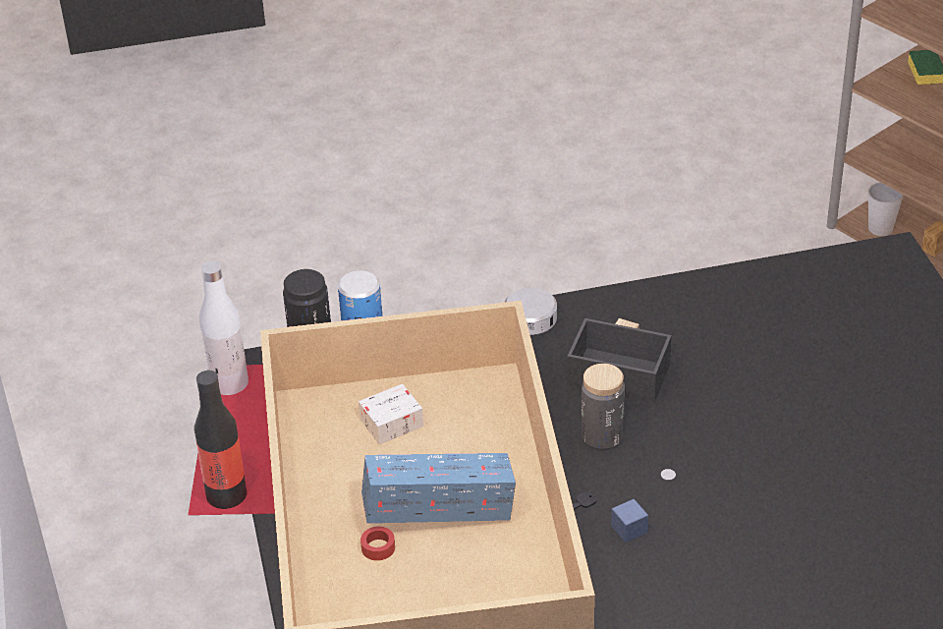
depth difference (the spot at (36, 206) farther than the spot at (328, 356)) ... 147cm.
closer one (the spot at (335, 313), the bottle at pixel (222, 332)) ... The bottle at pixel (222, 332).
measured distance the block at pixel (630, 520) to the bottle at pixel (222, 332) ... 68cm.
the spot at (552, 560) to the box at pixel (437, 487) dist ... 19cm.
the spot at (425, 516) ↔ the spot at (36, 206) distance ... 202cm.
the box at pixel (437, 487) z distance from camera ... 260cm.
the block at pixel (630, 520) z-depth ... 261cm.
